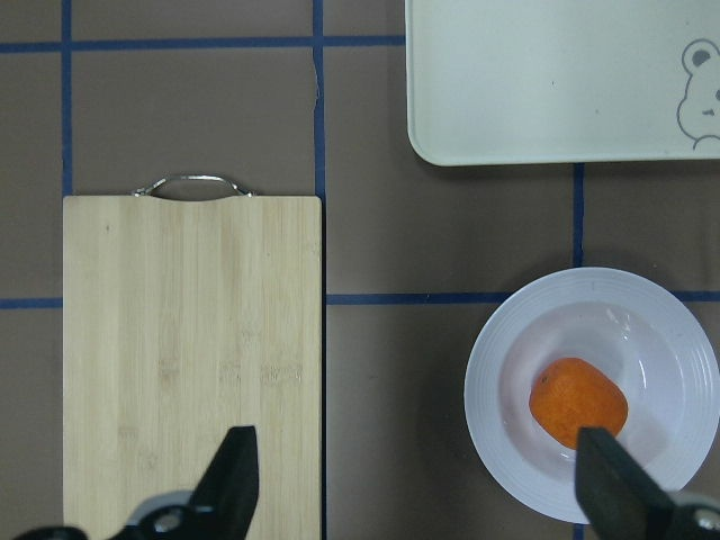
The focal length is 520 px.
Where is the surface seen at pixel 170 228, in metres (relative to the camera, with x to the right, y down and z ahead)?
(-0.178, -0.040, 0.484)

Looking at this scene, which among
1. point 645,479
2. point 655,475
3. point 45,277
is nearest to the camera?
point 645,479

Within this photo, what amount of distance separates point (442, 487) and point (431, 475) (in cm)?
1.5

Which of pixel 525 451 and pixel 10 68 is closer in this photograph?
pixel 525 451

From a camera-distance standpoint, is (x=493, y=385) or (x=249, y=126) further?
(x=249, y=126)

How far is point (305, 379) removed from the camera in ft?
1.559

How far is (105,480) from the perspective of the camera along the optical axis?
480 millimetres

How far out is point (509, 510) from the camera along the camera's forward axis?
48.3cm

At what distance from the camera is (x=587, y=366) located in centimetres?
44.0

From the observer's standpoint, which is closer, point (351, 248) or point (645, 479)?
point (645, 479)

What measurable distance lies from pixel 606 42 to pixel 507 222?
18.9cm

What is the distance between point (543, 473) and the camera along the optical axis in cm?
45.8

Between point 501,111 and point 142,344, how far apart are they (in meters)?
0.395

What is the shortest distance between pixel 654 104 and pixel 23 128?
1.951 feet

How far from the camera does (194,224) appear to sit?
483mm

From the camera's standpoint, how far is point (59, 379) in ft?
1.622

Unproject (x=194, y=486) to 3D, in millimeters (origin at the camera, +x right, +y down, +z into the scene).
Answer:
(-154, 196, 477)

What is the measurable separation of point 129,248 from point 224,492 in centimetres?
41.7

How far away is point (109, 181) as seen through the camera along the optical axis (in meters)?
0.495

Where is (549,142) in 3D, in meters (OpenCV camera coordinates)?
(0.172, -0.120, 0.481)

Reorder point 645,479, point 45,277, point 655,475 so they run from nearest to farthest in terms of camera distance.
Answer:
1. point 645,479
2. point 655,475
3. point 45,277

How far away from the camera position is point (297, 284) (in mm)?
478

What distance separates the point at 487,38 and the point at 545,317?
26.1 cm
